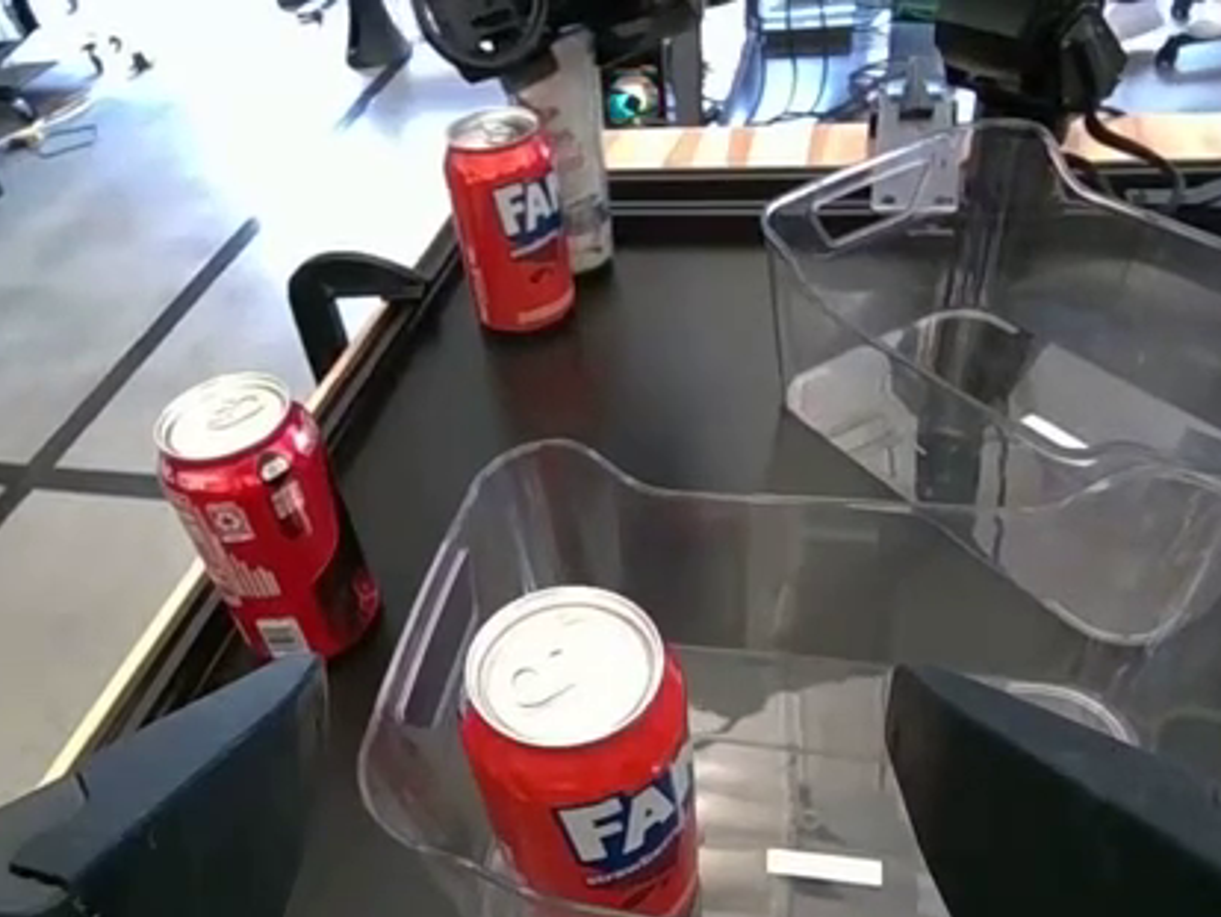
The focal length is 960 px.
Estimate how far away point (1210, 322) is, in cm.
45.8
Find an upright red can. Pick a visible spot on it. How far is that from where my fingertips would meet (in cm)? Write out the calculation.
Where the fingertips would meet: pixel (614, 705), depth ≈ 11.0 cm
Upright red can: pixel (579, 773), depth ≈ 24.2 cm
Forward = object depth - fingertip depth = 24.2 - 11.0 = 13.2 cm
Right of the fingertips ≈ 0.4 cm
Down from the fingertips ≈ 4.0 cm
Total distance = √(forward² + right² + down²) = √(13.2² + 0.4² + 4.0²) = 13.8 cm
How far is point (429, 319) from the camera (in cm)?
64.3
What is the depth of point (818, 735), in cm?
37.6
